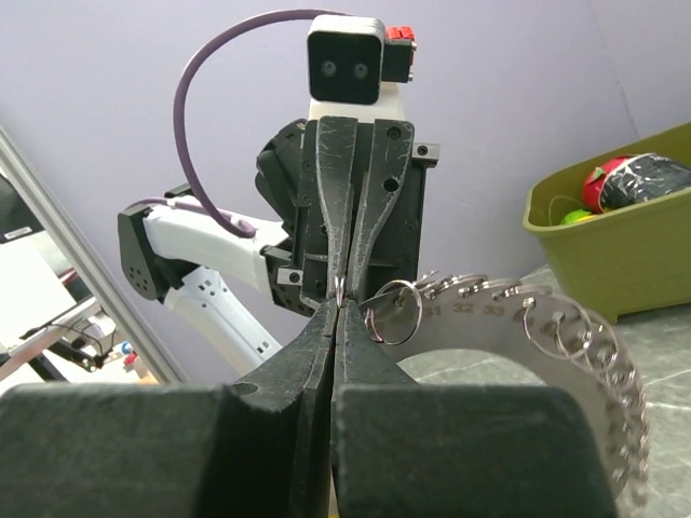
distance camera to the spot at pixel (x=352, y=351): 9.7cm
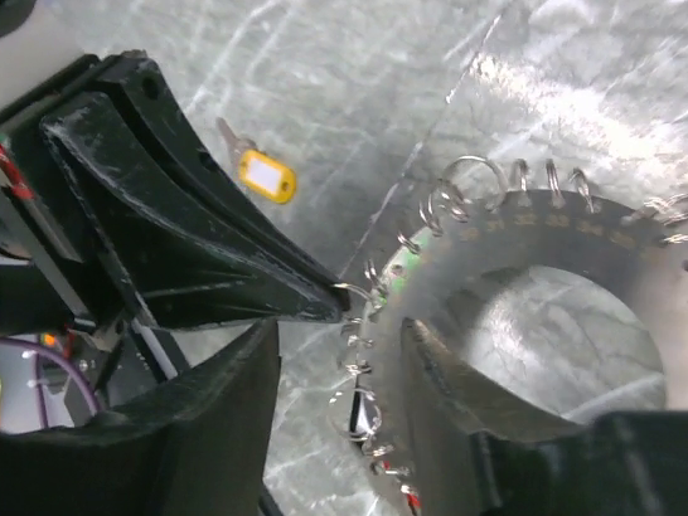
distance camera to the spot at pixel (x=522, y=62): 20.2cm
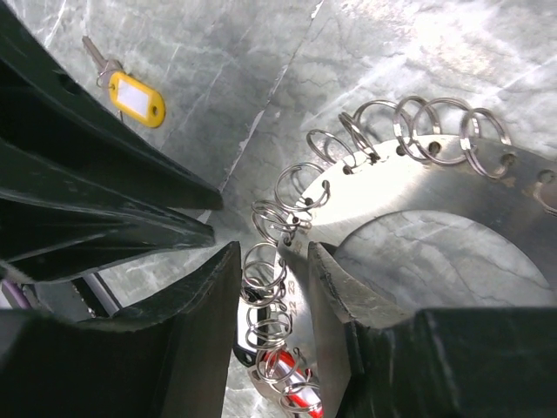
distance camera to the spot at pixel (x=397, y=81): 12.6cm
